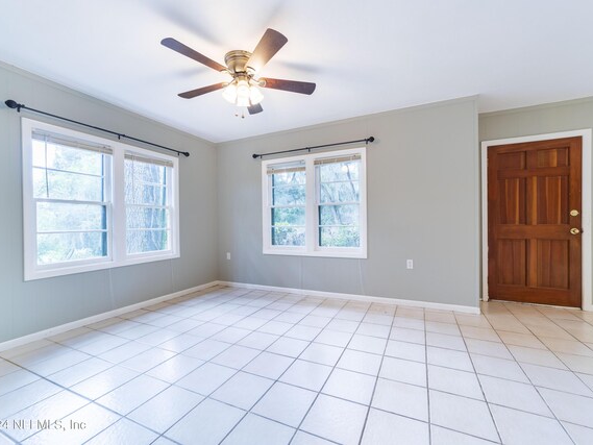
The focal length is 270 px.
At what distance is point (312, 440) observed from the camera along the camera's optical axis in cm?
142

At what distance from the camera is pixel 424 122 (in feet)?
10.8

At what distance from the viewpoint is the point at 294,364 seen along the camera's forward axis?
6.99ft

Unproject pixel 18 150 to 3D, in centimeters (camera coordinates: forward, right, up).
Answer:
(256, -256, 66)

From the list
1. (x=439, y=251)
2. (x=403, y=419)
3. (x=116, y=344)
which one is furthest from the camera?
(x=439, y=251)

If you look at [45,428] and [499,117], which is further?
[499,117]

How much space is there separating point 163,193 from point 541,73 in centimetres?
472

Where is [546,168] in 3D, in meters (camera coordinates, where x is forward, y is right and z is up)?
(3.26, 3.16, 0.68)

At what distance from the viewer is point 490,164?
3521mm

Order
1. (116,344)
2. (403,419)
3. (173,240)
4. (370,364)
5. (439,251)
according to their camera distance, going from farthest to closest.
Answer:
(173,240) → (439,251) → (116,344) → (370,364) → (403,419)

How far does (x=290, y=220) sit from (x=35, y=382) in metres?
3.11

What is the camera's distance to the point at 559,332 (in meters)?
2.51

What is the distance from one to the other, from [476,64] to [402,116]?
1026 mm

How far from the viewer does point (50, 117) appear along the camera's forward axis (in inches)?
109

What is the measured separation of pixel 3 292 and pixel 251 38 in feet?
10.1

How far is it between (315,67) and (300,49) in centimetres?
30

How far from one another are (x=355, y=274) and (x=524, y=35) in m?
2.92

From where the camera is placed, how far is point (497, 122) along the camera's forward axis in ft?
11.4

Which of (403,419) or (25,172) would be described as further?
(25,172)

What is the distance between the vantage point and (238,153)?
460 centimetres

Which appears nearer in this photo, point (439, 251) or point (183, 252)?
point (439, 251)

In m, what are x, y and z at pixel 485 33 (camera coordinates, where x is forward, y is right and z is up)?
(2.04, 1.48, 1.48)

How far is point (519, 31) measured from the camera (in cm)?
201
